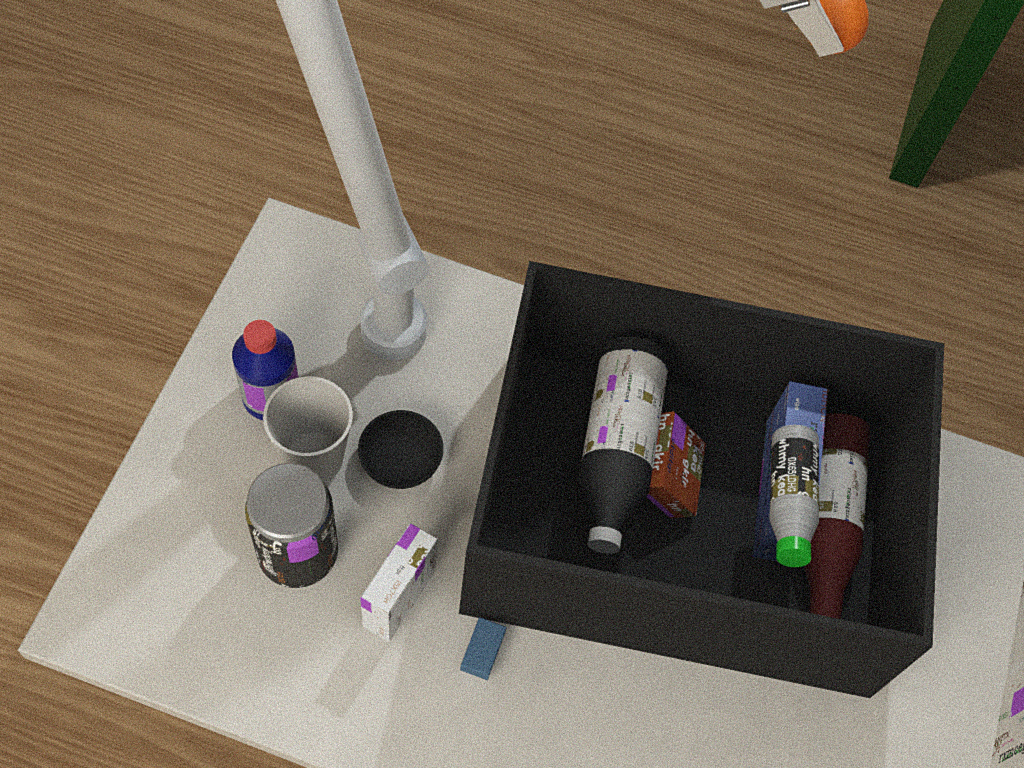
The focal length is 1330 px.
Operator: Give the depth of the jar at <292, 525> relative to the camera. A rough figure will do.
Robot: 1.2 meters, roughly.
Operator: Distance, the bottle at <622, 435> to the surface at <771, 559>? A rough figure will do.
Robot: 0.2 meters or so.
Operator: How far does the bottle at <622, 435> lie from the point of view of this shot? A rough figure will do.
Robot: That's 1.2 meters.
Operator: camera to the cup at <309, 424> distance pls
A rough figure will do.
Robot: 1.3 meters, roughly.
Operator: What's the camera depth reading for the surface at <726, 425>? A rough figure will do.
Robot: 1.4 meters, roughly.
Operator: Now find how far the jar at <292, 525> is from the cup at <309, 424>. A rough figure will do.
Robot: About 0.2 meters, straight-line.
